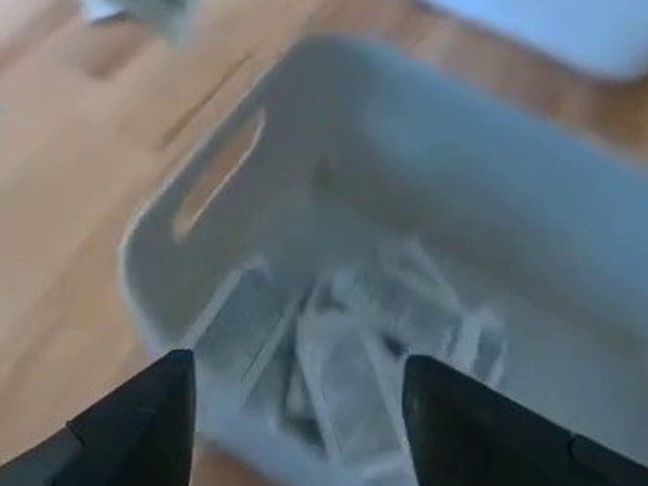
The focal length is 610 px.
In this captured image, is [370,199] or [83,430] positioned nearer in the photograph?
[83,430]

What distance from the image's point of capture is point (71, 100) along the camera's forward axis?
28.5cm

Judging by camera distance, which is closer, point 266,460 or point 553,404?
point 266,460

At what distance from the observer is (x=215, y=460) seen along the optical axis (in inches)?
8.21

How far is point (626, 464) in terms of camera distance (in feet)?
0.231

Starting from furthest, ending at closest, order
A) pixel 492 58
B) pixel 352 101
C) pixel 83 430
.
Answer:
pixel 492 58
pixel 352 101
pixel 83 430

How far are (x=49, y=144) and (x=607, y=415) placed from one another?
267 mm

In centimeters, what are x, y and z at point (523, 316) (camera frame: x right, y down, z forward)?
(8.6, 3.2, 27.2)

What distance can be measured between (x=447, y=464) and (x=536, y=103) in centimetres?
31.1

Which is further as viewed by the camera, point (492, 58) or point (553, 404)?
point (492, 58)

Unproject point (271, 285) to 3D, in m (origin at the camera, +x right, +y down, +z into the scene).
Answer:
(-0.022, 0.017, 0.248)

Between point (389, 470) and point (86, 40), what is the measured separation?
257 mm

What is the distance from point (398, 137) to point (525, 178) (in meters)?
0.050

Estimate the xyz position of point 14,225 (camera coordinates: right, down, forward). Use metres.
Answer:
(-0.129, -0.008, 0.241)

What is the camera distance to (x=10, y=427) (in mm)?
197

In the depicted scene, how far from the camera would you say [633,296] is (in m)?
0.254

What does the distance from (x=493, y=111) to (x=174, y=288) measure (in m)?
0.130

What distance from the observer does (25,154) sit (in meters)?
0.262

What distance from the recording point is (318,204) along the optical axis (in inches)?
10.94

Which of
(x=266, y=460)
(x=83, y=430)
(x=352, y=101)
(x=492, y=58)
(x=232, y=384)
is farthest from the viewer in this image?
(x=492, y=58)

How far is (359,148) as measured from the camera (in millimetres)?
259

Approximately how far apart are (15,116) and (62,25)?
0.227 ft

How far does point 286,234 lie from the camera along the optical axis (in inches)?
10.42
